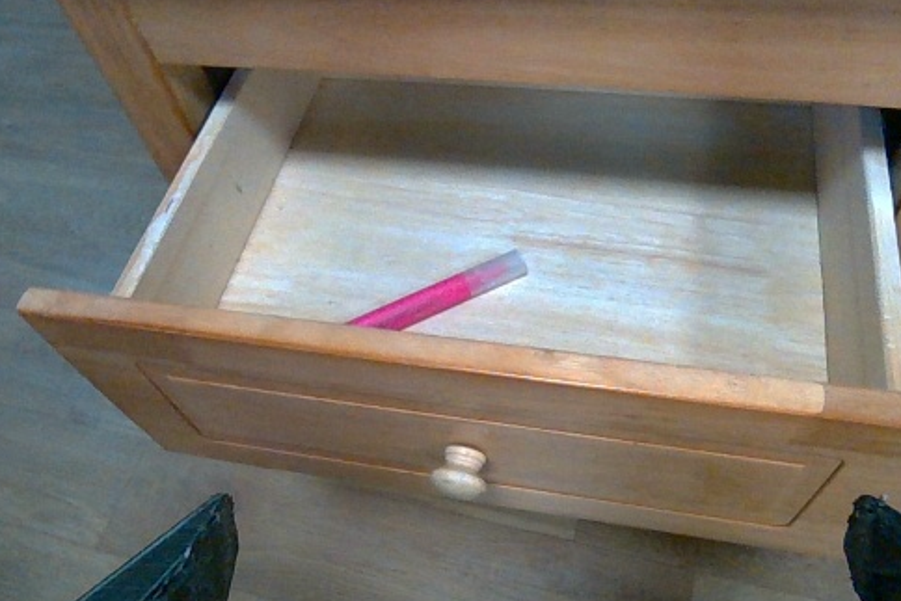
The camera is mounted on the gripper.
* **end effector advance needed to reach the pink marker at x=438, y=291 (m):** 0.293
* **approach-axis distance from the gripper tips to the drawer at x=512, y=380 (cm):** 14.9
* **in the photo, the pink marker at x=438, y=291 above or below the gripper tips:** above
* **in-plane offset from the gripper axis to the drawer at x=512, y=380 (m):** right: 0.008 / down: 0.074
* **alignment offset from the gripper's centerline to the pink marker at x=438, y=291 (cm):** left: 2.4 / down: 10.7
